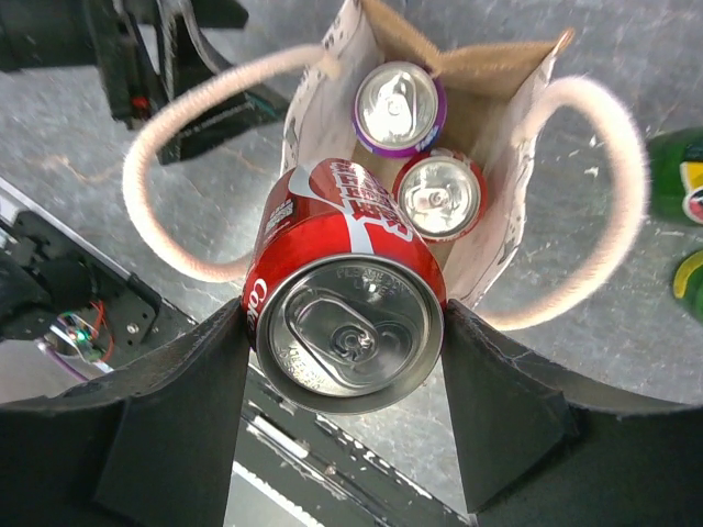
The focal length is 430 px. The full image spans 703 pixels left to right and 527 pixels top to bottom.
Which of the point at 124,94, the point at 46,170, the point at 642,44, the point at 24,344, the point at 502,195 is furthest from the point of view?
the point at 24,344

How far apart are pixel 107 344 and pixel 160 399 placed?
0.486 metres

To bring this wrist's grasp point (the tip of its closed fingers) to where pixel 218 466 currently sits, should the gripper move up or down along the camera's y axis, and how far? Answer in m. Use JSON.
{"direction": "down", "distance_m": 0.033}

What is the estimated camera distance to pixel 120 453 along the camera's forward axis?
0.198 ft

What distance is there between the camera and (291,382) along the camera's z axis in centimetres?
12.8

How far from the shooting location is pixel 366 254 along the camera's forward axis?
11.3 cm

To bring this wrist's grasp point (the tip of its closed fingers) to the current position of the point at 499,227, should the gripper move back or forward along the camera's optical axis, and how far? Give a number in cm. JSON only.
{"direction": "forward", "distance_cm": 11.1}

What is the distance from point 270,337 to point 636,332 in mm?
388

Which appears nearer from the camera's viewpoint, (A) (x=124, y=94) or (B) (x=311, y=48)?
(A) (x=124, y=94)

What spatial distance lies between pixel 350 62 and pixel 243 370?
0.220m

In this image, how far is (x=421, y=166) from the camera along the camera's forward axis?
11.07 inches

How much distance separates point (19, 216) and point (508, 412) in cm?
57.4

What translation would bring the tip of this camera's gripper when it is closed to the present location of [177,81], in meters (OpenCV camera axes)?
(-0.078, -0.101, 0.046)

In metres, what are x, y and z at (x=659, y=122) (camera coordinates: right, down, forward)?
(0.254, -0.117, 0.349)

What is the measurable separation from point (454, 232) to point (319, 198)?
0.169 metres

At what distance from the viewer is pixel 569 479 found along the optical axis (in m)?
0.064

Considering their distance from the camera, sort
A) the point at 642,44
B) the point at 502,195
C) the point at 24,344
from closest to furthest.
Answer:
1. the point at 502,195
2. the point at 642,44
3. the point at 24,344

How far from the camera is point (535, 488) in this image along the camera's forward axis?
74 mm

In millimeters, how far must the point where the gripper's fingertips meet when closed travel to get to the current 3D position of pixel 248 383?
361

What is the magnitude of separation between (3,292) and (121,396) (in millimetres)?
387

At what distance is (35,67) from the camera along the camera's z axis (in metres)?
0.196

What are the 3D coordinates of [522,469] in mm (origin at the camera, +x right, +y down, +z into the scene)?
(31, 37, 77)

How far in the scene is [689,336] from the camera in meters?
0.377

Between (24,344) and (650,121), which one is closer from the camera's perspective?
(650,121)

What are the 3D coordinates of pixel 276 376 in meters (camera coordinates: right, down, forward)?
(-0.022, 0.033, 0.126)

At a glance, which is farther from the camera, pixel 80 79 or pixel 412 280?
pixel 80 79

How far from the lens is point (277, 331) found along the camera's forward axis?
0.119 meters
